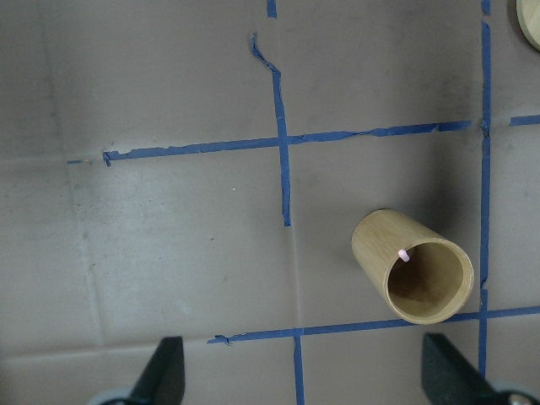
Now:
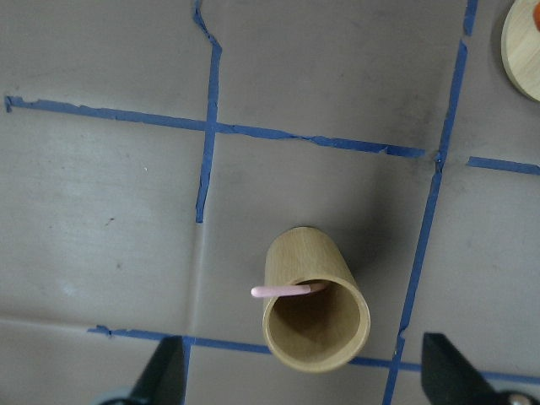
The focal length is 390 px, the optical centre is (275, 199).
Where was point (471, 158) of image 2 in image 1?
[512, 118]
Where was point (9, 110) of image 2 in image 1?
[109, 164]
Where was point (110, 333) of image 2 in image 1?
[228, 340]
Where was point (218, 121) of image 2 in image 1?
[288, 134]
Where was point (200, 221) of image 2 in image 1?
[288, 224]
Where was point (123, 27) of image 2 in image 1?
[194, 73]
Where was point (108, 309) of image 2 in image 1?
[222, 319]
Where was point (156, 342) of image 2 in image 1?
[270, 340]
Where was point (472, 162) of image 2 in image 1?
[513, 122]
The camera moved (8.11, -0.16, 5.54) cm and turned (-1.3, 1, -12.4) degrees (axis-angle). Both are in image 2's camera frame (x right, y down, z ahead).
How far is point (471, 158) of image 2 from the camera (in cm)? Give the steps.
Match in image 1: (512, 118)
Lens distortion: small
With the camera's turn undone = (512, 118) rotated by (1.3, -1, 12.4) degrees = (516, 162)
Disparity in x = 516 - 471 = 45 px
Pixels from centre = 516 - 275 = 241 px
Depth = (focal length · move right - pixels from centre · move ahead) / disparity = (390 · 8.11 - 241 · 5.54) / 45 = (3162.9 - 1335.14) / 45 = 1827.76 / 45 = 40.6 cm
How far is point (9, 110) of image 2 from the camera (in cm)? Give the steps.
Match in image 1: (109, 164)
Lens distortion: small
With the camera's turn undone = (109, 164) rotated by (1.3, -1, 12.4) degrees = (113, 119)
Disparity in x = 113 - 9 = 104 px
Pixels from centre = 113 - 275 = -162 px
Depth = (focal length · move right - pixels from centre · move ahead) / disparity = (390 · 8.11 - (-162) · 5.54) / 104 = (3162.9 - (-897.48)) / 104 = 4060.38 / 104 = 39.0 cm
